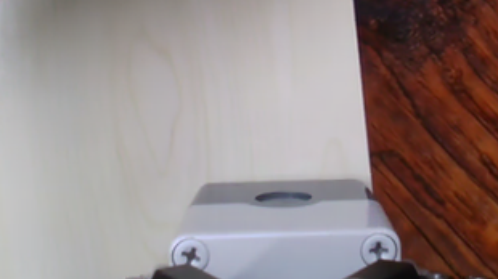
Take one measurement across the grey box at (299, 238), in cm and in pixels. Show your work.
True size ≈ 7.3 cm
Endpoints: (173, 241), (397, 236)
Apparent size = sqrt((397 - 173)^2 + (241 - 236)^2) = 224 px
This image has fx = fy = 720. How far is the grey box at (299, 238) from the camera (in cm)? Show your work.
Depth = focal length * true size / apparent size = 720 * 7.3 / 224 = 23.5 cm
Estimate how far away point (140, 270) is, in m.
0.31
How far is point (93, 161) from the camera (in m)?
0.31
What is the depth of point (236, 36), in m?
0.31
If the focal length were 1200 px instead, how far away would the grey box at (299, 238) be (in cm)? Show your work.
Depth = focal length * true size / apparent size = 1200 * 7.3 / 224 = 39.1 cm
